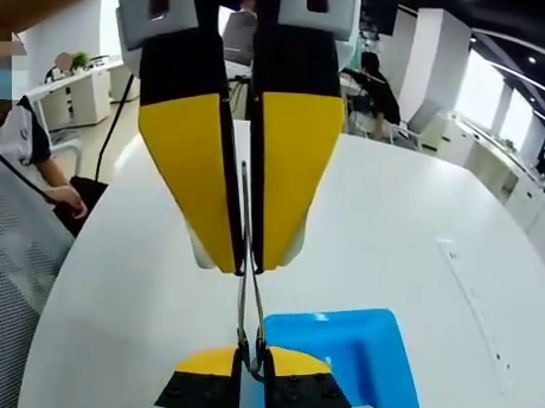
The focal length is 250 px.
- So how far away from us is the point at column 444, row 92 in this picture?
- 121.0 in
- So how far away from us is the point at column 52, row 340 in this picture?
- 5.9 in
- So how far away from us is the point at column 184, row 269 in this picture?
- 10.2 in
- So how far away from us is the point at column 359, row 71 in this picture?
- 59.9 in
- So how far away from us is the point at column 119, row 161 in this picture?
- 72.5 in
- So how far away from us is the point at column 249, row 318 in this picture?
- 8.8 in
